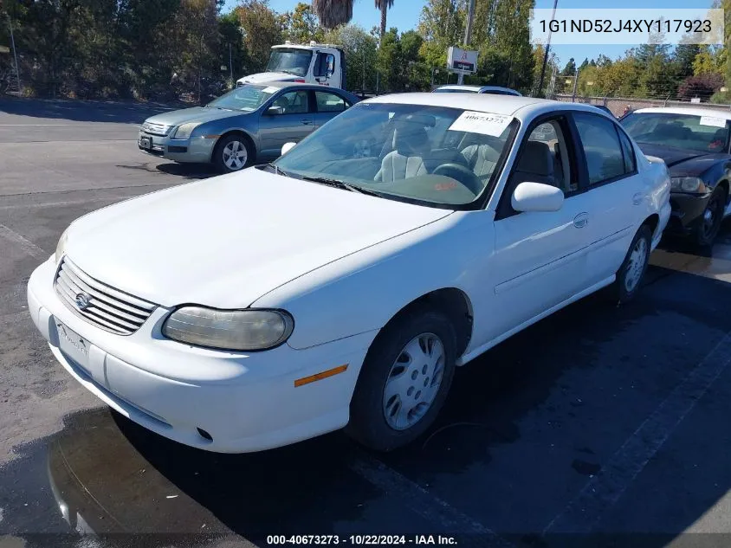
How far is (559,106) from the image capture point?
411 cm

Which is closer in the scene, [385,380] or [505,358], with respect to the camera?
[385,380]

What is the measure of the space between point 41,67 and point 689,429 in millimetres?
26300

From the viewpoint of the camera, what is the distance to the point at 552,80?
54238mm

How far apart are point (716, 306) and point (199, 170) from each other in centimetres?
832

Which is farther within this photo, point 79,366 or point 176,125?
point 176,125

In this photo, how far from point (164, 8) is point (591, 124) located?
25.7 metres

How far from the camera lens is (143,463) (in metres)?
2.90

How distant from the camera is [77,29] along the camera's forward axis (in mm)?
24414

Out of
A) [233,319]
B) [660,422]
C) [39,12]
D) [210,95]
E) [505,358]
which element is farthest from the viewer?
[210,95]

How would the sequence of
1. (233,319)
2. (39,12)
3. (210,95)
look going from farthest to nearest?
(210,95) → (39,12) → (233,319)

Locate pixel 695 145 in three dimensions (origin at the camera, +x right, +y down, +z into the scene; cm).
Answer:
(419, -164, 798)

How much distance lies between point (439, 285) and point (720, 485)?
166cm

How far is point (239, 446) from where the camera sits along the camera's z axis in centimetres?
245

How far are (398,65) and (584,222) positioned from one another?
3332 centimetres

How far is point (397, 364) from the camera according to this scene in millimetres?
2941

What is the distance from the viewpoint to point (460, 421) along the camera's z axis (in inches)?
134

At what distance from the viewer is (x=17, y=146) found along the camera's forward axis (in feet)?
37.9

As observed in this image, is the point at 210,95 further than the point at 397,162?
Yes

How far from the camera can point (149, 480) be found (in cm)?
279

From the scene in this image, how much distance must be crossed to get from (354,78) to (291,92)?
23.7m

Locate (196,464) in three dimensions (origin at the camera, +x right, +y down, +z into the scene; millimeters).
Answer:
(-788, 887, 2919)

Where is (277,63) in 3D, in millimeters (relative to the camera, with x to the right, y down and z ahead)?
(-2641, -6324, 18846)
